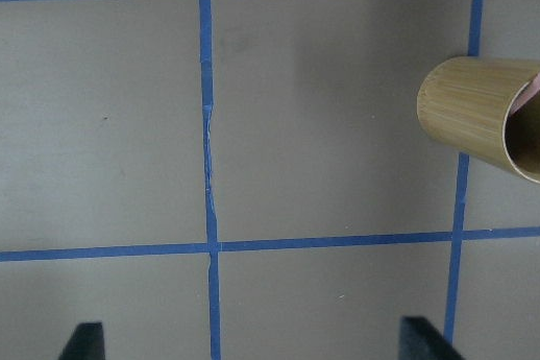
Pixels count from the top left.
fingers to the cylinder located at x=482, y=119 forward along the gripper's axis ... 7 in.
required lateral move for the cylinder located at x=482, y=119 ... Right.
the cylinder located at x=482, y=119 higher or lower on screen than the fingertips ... Higher.
